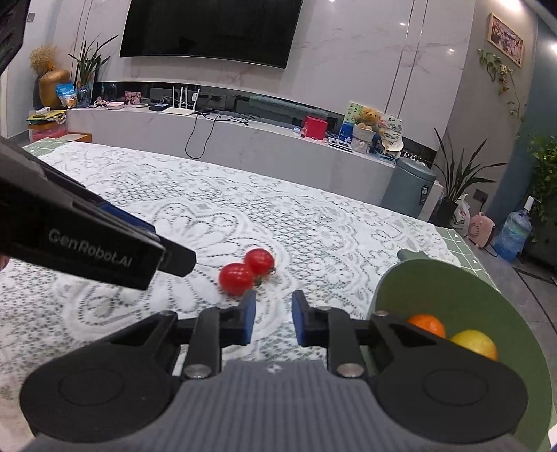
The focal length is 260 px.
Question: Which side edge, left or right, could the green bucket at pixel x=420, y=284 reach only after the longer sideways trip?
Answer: left

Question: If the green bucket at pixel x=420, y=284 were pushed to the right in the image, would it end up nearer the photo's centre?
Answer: no

